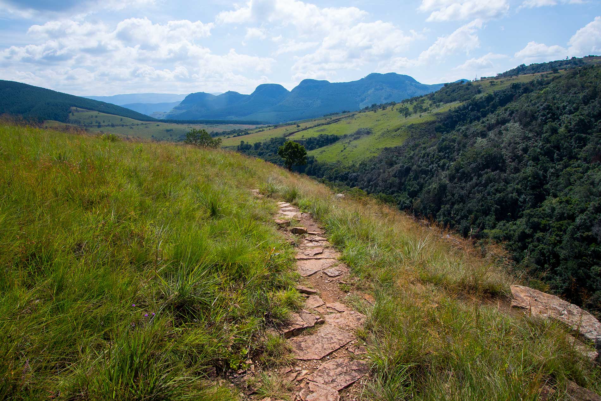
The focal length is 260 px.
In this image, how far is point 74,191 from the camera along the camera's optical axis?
122 inches

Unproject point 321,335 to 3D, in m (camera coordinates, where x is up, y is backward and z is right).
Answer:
(-1.27, -2.44, 0.20)

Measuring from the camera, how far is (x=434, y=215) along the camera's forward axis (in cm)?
4731

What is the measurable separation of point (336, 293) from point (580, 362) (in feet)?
7.14

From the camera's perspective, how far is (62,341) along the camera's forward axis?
1545mm

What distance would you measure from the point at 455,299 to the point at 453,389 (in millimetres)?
1637

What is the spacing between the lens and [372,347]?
2.20 m

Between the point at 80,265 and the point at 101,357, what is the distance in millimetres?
830

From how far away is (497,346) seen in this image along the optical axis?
2244 mm

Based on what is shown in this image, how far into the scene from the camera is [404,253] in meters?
4.18

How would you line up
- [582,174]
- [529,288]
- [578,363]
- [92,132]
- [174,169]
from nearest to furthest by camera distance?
1. [578,363]
2. [529,288]
3. [174,169]
4. [92,132]
5. [582,174]

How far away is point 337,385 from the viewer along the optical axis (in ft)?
6.40

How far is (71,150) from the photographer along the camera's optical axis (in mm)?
4629

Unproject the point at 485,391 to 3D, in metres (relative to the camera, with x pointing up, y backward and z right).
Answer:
(-1.22, -1.65, 1.18)

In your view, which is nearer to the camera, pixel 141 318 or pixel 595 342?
pixel 141 318

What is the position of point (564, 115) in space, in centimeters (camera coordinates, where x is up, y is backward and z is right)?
(1820, -5553, 5640)

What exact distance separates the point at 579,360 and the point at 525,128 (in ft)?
245

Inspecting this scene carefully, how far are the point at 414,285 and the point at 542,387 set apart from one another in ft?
4.78

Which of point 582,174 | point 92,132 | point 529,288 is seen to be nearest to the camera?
point 529,288

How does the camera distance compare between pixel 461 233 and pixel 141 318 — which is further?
pixel 461 233

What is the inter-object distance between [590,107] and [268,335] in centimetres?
7919

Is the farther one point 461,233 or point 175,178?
point 461,233

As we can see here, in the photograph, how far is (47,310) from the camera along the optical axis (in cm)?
161
